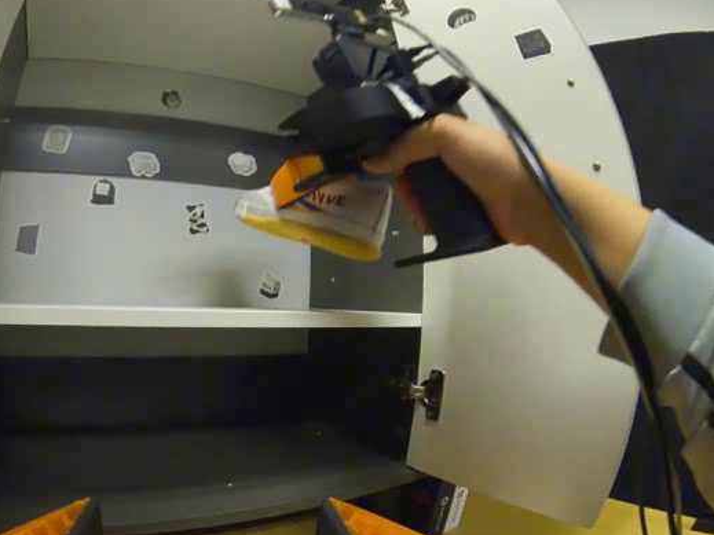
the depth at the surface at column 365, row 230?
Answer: 0.350 metres
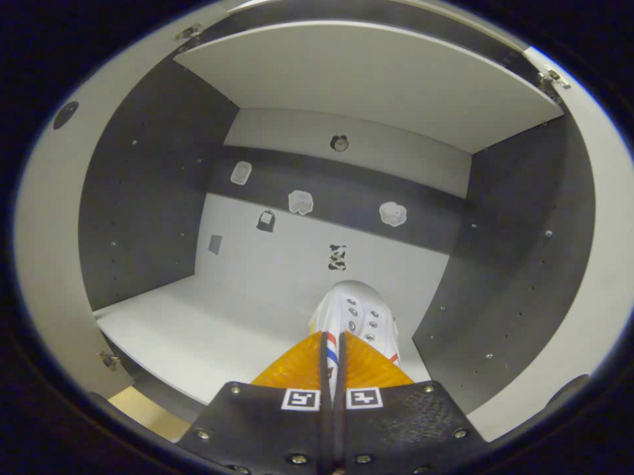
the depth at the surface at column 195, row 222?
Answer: 0.381 metres
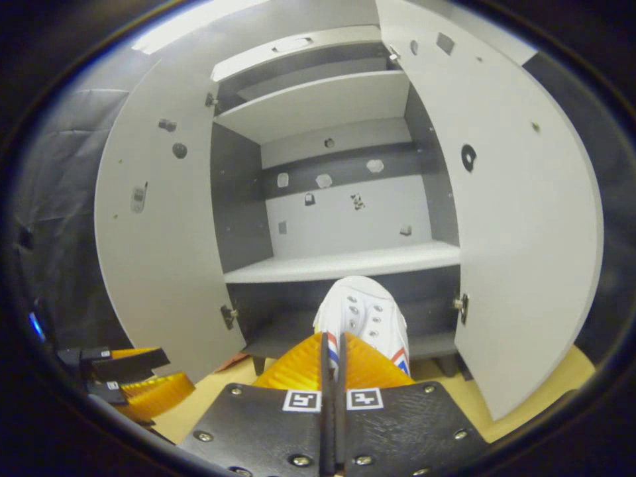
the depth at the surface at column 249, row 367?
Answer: 0.464 metres
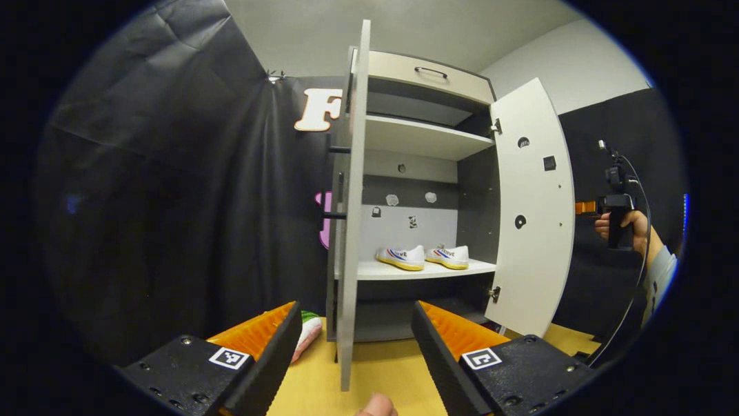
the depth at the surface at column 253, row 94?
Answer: 0.767 metres
